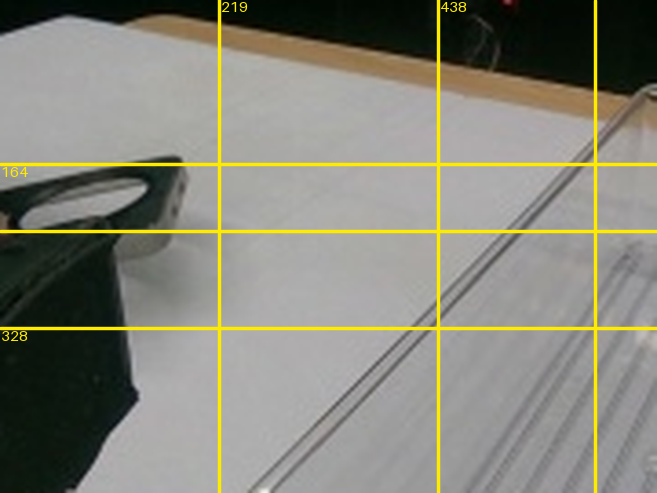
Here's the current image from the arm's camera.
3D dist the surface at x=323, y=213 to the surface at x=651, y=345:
16.8 cm
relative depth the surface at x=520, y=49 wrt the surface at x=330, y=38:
52.2 cm
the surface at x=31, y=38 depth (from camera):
66.7 cm
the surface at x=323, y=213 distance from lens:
38.4 cm
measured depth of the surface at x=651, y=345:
27.8 cm
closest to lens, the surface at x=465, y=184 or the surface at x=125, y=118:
the surface at x=465, y=184
